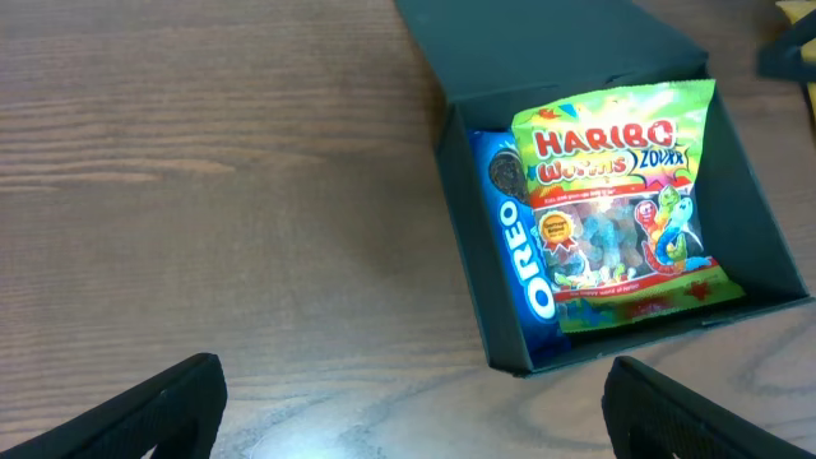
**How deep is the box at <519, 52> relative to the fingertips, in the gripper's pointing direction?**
272 millimetres

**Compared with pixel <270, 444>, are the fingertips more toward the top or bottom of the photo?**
top

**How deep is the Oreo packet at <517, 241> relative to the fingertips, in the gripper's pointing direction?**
190 millimetres

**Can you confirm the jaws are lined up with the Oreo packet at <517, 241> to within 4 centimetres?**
no

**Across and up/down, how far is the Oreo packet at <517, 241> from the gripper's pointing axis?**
76 millimetres right, 65 millimetres down

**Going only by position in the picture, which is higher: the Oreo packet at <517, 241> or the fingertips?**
the Oreo packet at <517, 241>

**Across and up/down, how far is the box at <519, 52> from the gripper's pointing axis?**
83 millimetres right, 55 millimetres up

